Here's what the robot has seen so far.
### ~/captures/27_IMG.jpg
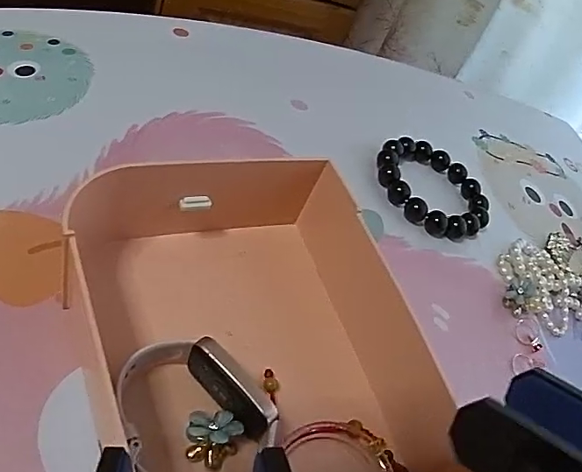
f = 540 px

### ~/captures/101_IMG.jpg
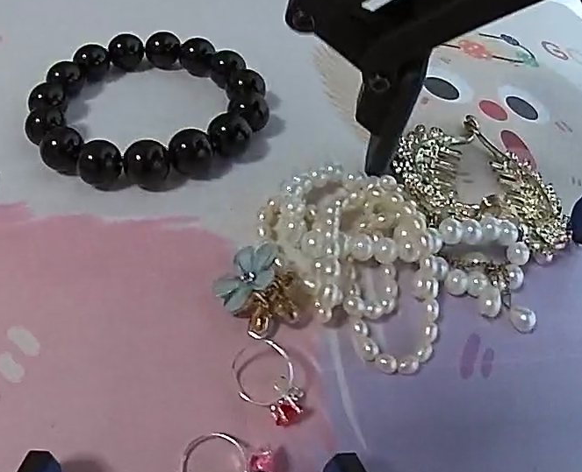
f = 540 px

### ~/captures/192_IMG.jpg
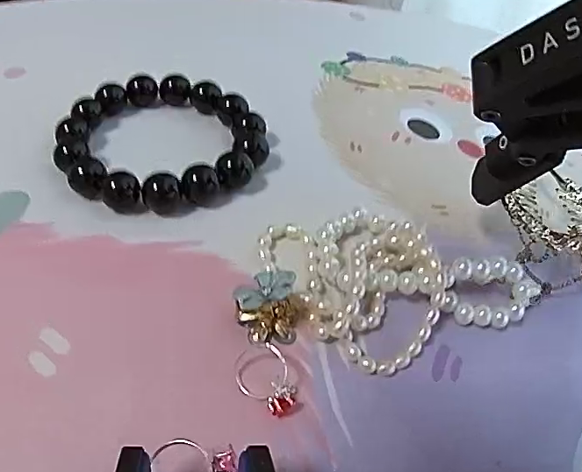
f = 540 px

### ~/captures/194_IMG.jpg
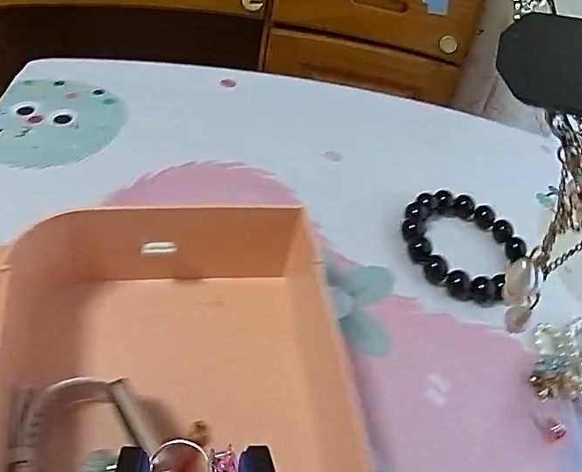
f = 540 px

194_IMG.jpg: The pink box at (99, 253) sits 24.3 centimetres from the camera.
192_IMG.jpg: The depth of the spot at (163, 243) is 19.1 centimetres.
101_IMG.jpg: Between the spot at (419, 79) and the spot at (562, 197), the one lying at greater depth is the spot at (562, 197).
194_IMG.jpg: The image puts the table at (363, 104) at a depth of 44.1 centimetres.
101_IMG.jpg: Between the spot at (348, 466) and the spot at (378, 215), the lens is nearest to the spot at (348, 466).
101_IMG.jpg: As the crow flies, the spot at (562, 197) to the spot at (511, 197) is 3.1 centimetres.
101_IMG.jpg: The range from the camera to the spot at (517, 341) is 16.0 centimetres.
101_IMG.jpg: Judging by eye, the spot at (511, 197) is 20.3 centimetres from the camera.
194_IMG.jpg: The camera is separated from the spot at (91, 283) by 25.0 centimetres.
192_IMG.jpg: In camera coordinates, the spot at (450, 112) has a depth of 29.8 centimetres.
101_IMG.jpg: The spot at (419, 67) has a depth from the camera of 15.2 centimetres.
